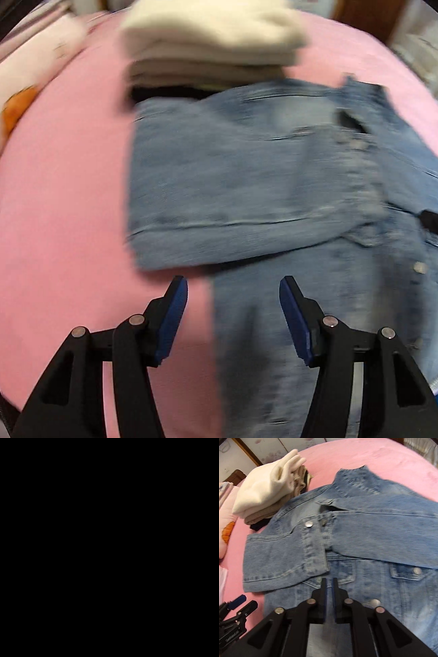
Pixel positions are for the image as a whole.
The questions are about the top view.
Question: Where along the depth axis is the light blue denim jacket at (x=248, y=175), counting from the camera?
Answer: 17.7 cm

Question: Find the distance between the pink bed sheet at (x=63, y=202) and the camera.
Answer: 18.3 cm

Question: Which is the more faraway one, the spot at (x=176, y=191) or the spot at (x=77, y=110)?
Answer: the spot at (x=77, y=110)

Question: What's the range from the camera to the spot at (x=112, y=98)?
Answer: 24.5 cm

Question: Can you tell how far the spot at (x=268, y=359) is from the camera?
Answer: 12.3 cm

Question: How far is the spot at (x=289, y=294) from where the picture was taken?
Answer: 9.2 cm

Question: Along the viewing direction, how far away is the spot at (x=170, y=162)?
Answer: 17.3 cm

